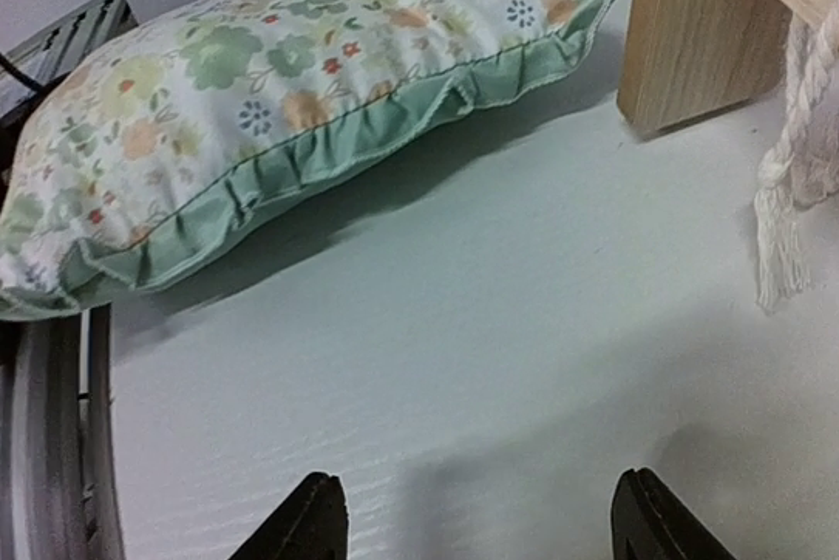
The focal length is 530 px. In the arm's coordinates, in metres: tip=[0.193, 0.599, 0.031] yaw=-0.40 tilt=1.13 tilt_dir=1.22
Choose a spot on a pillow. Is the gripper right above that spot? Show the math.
Pillow: pixel (252, 98)
Where the gripper would land: (494, 520)
Error right in the picture ≈ -0.064 m
Error up in the picture ≈ 0.103 m
Picture right, in the arm's axes = (cos(yaw), sin(yaw)) = (cos(-0.40), sin(-0.40)) = (0.921, -0.389)
Picture up, in the arm's axes = (-sin(yaw), cos(yaw)) = (0.389, 0.921)
Move = error right × picture right + error up × picture up = -0.064 × (0.921, -0.389) + 0.103 × (0.389, 0.921) = (-0.019, 0.120) m
Target = tip + move = (0.193, 0.599) + (-0.019, 0.120) = (0.174, 0.719) m
Distance to move = √((-0.019)² + 0.120²) = 0.121 m
Lined up (within 0.02 m)? 0.121 ≥ 0.02, so no
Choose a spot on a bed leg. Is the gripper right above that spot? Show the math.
Bed leg: pixel (705, 28)
Where the gripper would land: (494, 520)
Error right in the picture ≈ 0.076 m
Error up in the picture ≈ 0.128 m
Picture right, in the arm's axes = (cos(yaw), sin(yaw)) = (cos(-0.40), sin(-0.40)) = (0.921, -0.389)
Picture up, in the arm's axes = (-sin(yaw), cos(yaw)) = (0.389, 0.921)
Move = error right × picture right + error up × picture up = 0.076 × (0.921, -0.389) + 0.128 × (0.389, 0.921) = (0.120, 0.088) m
Target = tip + move = (0.193, 0.599) + (0.120, 0.088) = (0.313, 0.687) m
Distance to move = √(0.120² + 0.088²) = 0.149 m
Lined up (within 0.02 m)? 0.149 ≥ 0.02, so no
